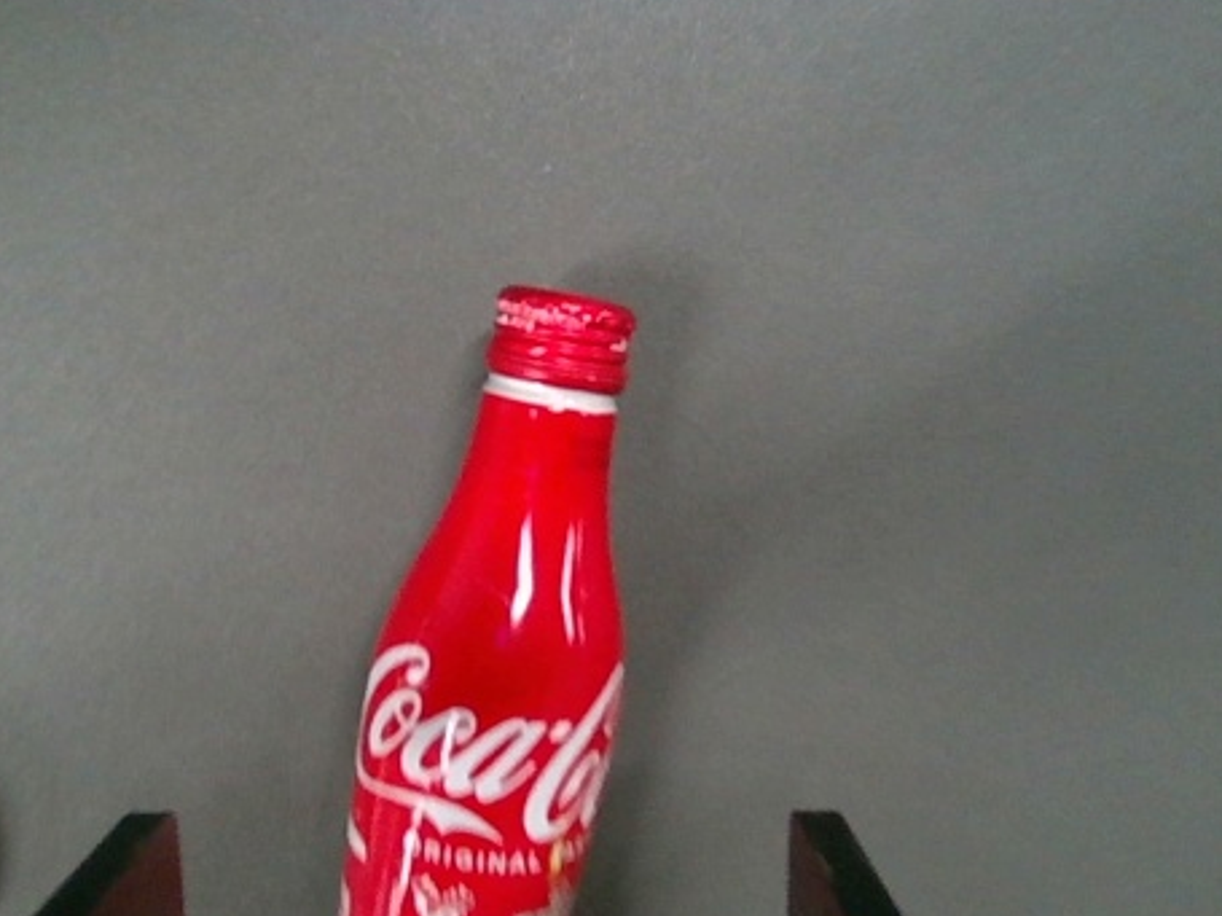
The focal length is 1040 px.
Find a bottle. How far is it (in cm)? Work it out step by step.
Location: (492, 689)
Edges: (366, 694), (613, 735)
Size in pixels = √((613 - 366)² + (735 - 694)²) = 250 px
Real size ≈ 4.7 cm
Depth = focal length × real size / size in pixels = 1040 × 4.7 / 250 = 19.6 cm
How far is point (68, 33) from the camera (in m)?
0.211
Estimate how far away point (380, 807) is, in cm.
19.1
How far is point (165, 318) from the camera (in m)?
0.221
